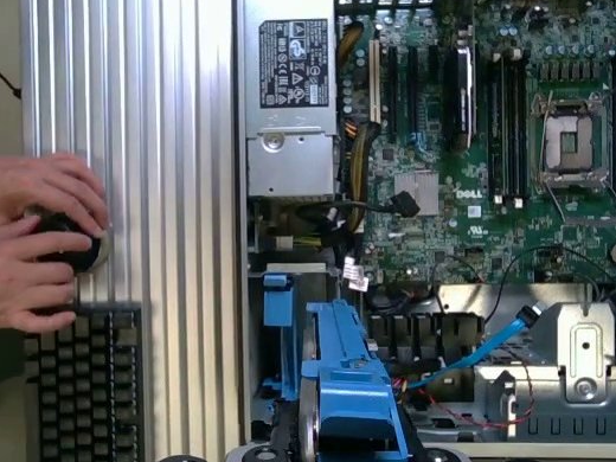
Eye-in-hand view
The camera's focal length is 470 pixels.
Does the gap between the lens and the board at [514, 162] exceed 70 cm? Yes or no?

No

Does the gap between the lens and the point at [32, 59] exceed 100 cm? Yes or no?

No

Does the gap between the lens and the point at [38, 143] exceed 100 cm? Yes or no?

No

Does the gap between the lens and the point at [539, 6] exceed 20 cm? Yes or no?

Yes

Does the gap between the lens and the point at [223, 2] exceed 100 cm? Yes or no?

No

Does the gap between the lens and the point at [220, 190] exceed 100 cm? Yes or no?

No

